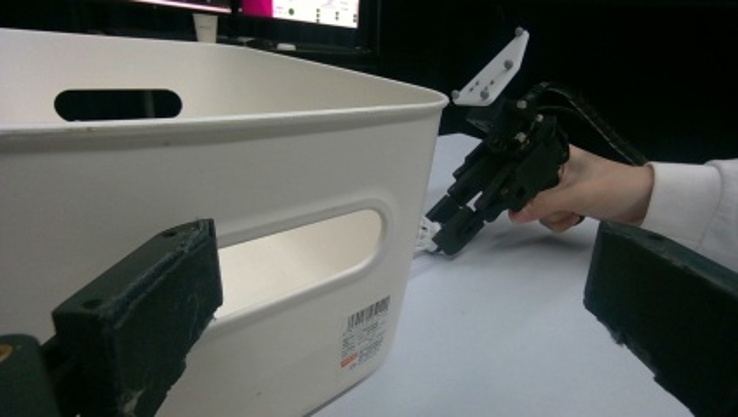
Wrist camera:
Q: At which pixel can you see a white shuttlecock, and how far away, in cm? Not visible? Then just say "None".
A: None
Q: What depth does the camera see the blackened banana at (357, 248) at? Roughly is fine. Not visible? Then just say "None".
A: None
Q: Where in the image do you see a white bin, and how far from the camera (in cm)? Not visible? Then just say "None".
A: (288, 174), 12 cm
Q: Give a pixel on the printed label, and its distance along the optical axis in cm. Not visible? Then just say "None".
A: (366, 332), 19 cm
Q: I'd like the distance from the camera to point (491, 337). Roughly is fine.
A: around 25 cm
